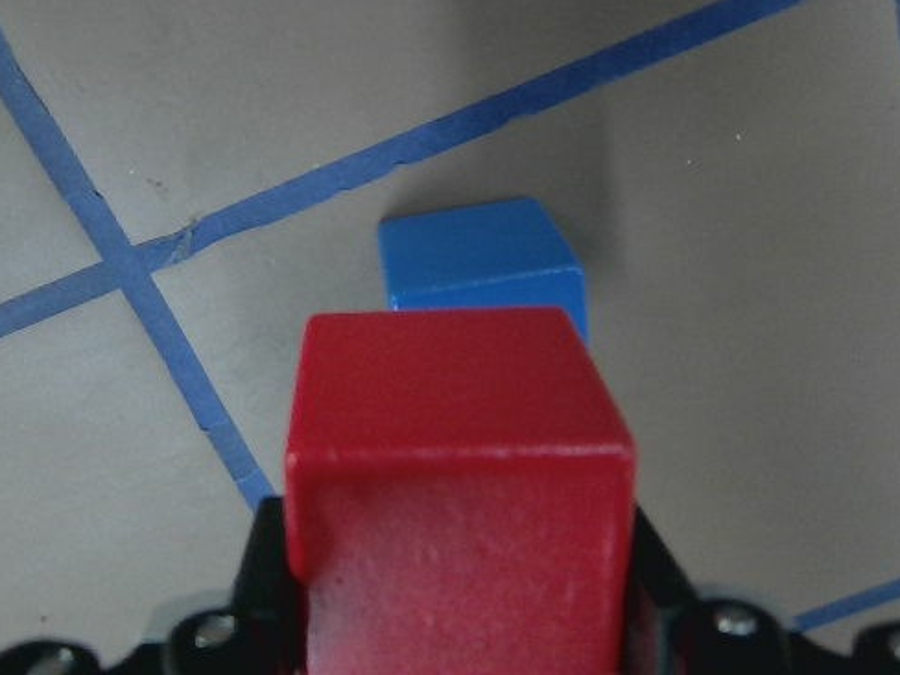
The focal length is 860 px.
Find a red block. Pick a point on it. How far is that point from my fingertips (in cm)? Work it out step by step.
Where the fingertips would meet: at (444, 541), depth ≈ 16.0 cm
Red block: at (461, 461), depth ≈ 11.8 cm
Forward = object depth - fingertip depth = 11.8 - 16.0 = -4.2 cm
Right of the fingertips ≈ -0.1 cm
Down from the fingertips ≈ -2.6 cm
Total distance = sqrt(forward^2 + right^2 + down^2) = sqrt((-4.2)^2 + (-0.1)^2 + (-2.6)^2) = 4.9 cm
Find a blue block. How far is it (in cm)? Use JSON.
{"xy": [482, 255], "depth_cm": 22.2}
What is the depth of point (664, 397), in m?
0.28
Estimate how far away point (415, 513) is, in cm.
11.9
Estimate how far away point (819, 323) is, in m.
0.28
